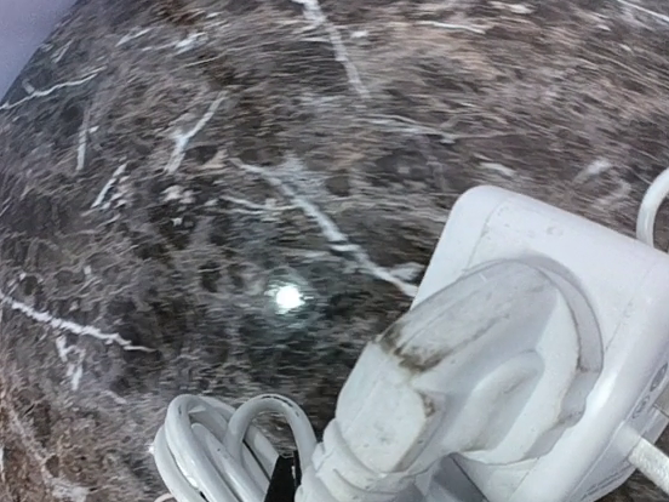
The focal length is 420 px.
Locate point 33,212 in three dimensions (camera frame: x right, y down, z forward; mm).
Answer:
(-268, -36, 302)

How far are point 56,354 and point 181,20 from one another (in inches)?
12.18

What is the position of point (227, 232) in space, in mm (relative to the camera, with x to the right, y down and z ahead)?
(-59, -10, 223)

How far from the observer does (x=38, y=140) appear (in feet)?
1.146

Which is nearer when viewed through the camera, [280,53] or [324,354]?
[324,354]

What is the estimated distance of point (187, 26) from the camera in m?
0.326

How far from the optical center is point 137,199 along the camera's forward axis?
0.257 metres

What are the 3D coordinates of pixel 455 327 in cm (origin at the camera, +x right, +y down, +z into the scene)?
(1.7, 1.1, 5.7)

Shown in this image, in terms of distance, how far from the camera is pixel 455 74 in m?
0.216

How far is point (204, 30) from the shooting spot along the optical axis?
1.022 feet

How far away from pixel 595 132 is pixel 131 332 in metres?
0.278

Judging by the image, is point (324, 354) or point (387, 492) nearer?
point (387, 492)

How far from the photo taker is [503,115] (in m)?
0.198

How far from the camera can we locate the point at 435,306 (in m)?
0.060

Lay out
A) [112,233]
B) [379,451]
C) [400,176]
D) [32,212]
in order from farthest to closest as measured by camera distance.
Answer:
[32,212], [112,233], [400,176], [379,451]

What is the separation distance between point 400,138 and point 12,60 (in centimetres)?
63.4

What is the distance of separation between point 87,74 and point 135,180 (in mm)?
208

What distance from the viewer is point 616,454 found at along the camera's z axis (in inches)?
2.45

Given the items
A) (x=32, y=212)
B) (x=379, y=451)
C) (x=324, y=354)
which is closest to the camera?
(x=379, y=451)

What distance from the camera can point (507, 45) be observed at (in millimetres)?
214

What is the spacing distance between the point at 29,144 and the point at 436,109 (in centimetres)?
41.1

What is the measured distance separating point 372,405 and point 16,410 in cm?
31.6

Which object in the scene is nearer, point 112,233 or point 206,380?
point 206,380
